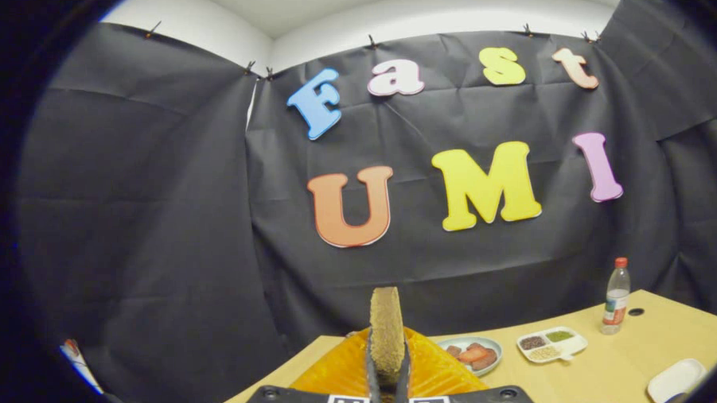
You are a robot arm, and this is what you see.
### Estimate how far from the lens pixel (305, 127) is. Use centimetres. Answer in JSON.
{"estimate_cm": 109}

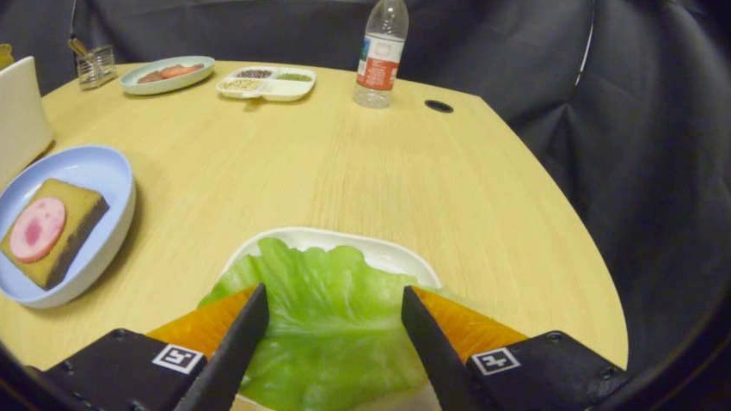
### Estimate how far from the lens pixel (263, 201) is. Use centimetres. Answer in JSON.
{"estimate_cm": 22}

